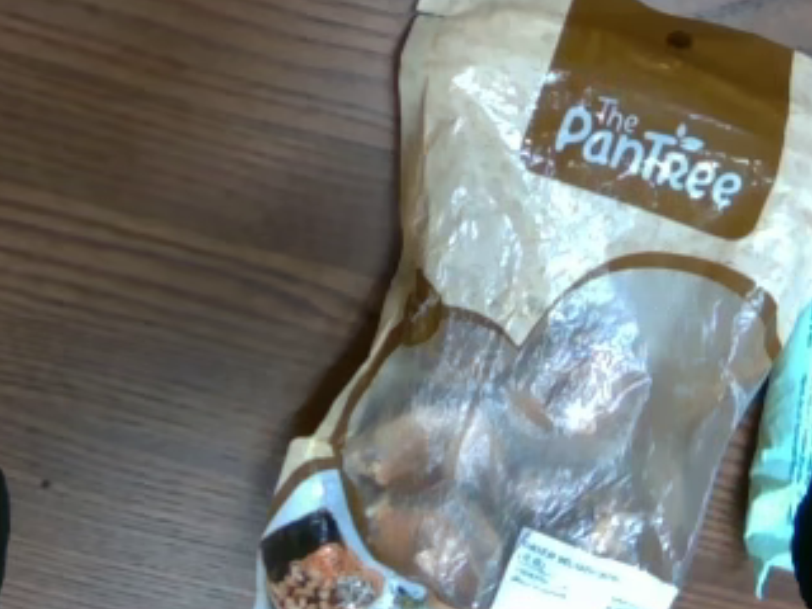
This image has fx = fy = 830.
### Measure the sideways offset of the white label at pixel (582, 602) from the jaws. Use cm. Answer in JSON. Use signs: + is right.
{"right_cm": 5.9}

### Is the tan-and-brown snack pouch sitting left or right of the fingertips? Answer in JSON.
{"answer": "right"}

### Give the vertical distance between the gripper's pointing direction and the white label at pixel (582, 602) in the hand-mounted camera view. Use cm. Answer in JSON. Use signs: + is down.
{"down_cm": 14.4}

